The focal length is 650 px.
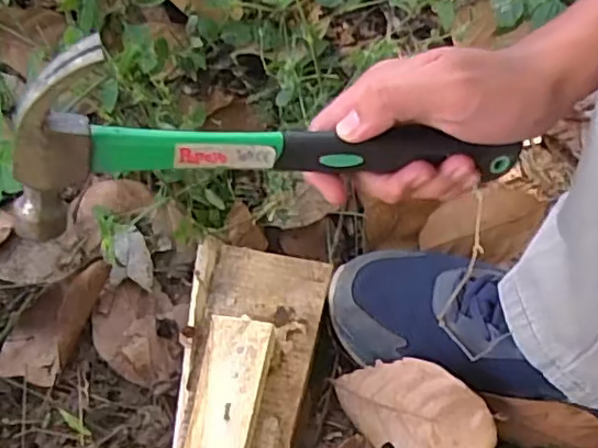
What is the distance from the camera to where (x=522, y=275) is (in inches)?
16.99

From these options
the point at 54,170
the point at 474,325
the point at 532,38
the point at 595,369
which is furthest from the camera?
the point at 474,325

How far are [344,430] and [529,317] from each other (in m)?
0.156

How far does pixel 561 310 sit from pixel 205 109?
36.1cm

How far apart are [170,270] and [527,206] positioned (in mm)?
299

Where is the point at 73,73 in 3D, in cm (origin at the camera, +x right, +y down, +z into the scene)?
(-9.2, -6.2, 25.8)

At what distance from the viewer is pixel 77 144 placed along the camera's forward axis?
0.919 ft

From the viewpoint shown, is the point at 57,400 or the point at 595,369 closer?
the point at 595,369

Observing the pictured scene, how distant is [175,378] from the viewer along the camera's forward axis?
1.555 ft

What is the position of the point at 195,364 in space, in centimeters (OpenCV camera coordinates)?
(-7.4, 10.0, 46.4)

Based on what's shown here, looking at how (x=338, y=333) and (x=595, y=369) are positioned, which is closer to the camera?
(x=595, y=369)

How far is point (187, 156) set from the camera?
0.305 metres

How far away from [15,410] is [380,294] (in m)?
0.277

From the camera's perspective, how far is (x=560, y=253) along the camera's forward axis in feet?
1.340

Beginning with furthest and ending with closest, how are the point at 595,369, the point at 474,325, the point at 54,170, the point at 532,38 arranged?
the point at 474,325
the point at 595,369
the point at 532,38
the point at 54,170

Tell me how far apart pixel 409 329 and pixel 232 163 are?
0.698 ft

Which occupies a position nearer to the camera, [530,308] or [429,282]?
[530,308]

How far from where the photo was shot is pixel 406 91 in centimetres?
30.8

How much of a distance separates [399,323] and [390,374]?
0.119 ft

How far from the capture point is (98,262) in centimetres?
49.1

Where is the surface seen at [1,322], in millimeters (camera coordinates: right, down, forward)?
(-227, 75, 488)

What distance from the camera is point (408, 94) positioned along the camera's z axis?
309mm

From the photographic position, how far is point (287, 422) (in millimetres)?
443
